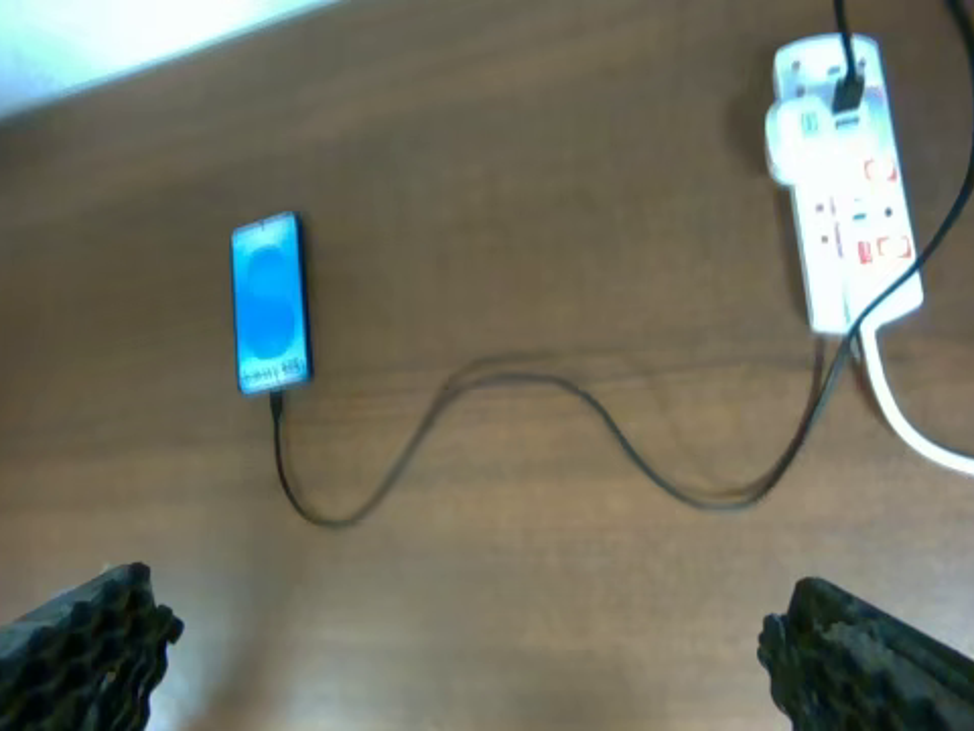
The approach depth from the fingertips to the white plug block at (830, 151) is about 36.5 centimetres.
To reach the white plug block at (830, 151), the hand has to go right.
